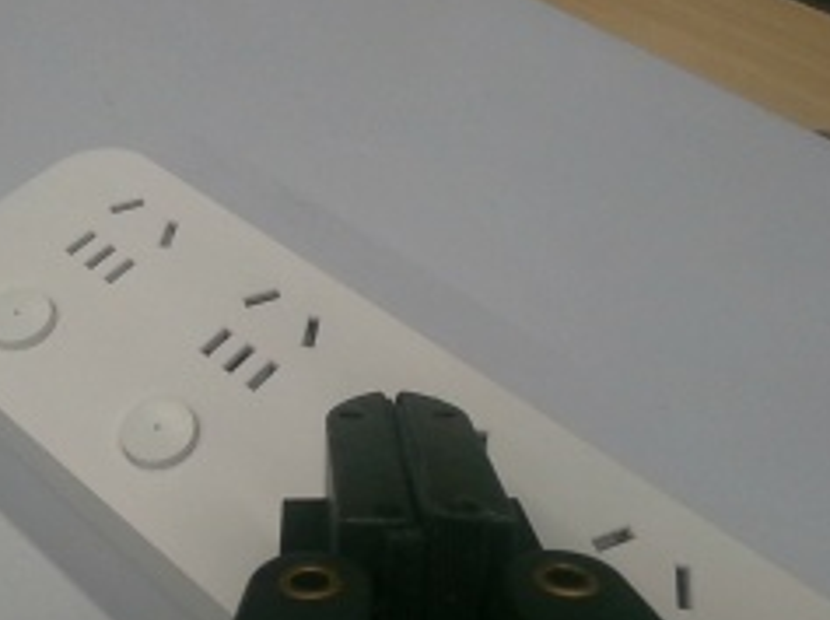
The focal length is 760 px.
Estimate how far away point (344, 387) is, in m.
0.149
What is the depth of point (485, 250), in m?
0.208
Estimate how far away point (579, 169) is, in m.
0.224
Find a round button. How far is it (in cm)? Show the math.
Position in the image: (159, 429)
Edge pixels: (131, 460), (183, 408)
Size in the image = √((183 - 131)² + (460 - 408)²) = 74 px
Real size ≈ 1.4 cm
Distance = focal length × real size / size in the image = 760 × 1.4 / 74 = 14.4 cm
